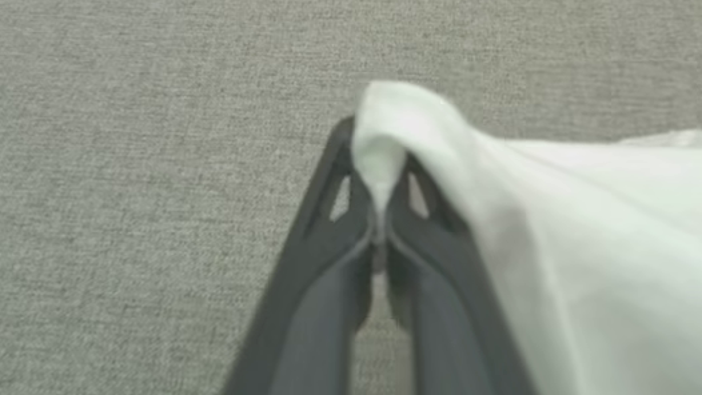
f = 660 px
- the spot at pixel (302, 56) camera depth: 21.2 cm
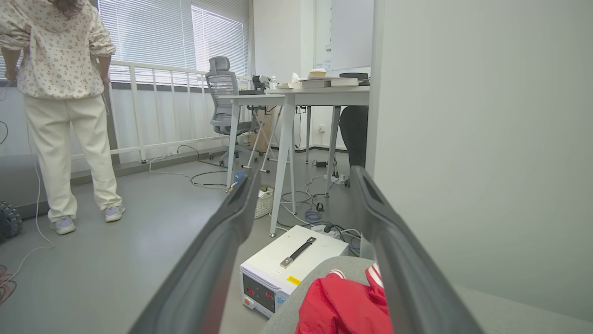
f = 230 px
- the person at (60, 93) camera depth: 101.9 cm
